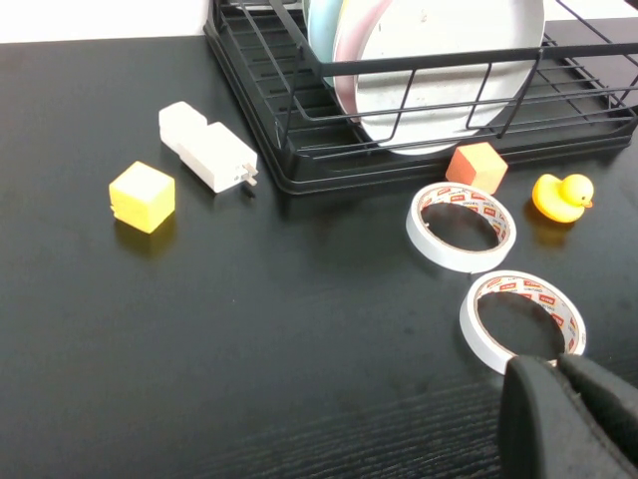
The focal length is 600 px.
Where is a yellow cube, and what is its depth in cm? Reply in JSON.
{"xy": [143, 192], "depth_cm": 47.7}
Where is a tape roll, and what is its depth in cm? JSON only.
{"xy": [449, 256], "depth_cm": 51.3}
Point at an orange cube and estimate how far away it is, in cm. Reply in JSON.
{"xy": [477, 167], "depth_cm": 56.8}
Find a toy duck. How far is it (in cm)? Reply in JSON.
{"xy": [561, 200], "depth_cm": 57.2}
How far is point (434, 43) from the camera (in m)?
0.575
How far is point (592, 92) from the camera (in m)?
0.674
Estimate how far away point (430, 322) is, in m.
0.473
